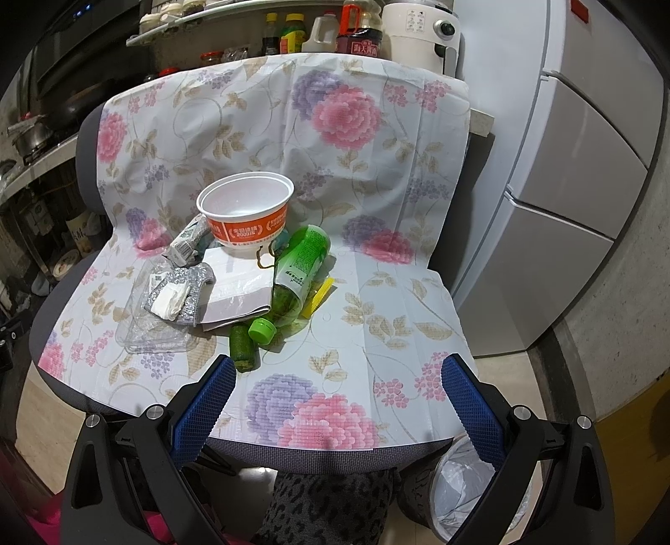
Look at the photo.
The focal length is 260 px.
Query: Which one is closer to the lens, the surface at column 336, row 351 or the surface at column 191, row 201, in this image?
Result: The surface at column 336, row 351
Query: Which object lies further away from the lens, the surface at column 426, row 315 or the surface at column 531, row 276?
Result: The surface at column 531, row 276
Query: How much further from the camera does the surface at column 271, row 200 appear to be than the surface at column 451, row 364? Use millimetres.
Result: Approximately 289 millimeters
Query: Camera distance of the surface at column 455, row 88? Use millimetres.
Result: Approximately 310 millimeters
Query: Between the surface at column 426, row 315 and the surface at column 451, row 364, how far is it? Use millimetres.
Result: Approximately 281 millimeters
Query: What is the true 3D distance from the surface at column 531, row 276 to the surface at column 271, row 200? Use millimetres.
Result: Approximately 622 millimeters
